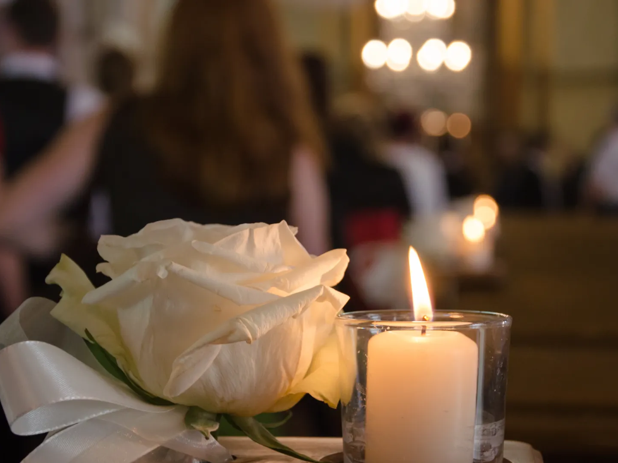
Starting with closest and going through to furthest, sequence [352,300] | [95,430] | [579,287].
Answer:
[95,430]
[352,300]
[579,287]

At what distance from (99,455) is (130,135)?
1166 millimetres

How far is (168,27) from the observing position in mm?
1605

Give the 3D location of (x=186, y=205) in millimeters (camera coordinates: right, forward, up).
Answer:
(-218, 1570, 47)

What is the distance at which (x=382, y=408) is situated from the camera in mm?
422

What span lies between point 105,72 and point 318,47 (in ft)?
36.2

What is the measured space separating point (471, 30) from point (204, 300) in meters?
16.1

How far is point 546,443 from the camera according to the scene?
894 millimetres

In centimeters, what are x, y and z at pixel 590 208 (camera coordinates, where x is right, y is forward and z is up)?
(308, 979, 25)

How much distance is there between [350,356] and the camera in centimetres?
43

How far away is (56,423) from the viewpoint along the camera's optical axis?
1.38 feet

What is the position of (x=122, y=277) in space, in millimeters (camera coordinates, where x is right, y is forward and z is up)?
(-83, 394, -21)

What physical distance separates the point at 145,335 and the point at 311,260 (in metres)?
0.09

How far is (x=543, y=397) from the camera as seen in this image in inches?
82.5

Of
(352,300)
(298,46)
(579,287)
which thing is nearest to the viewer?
(352,300)

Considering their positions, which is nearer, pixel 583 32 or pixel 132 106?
pixel 132 106

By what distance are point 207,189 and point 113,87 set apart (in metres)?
1.41

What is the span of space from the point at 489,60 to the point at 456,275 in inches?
457

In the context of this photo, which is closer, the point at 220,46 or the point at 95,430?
the point at 95,430

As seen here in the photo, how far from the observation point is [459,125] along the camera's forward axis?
17.7 meters

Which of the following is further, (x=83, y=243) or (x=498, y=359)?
(x=83, y=243)

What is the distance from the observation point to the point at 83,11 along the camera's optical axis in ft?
26.0

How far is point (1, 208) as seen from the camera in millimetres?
1647
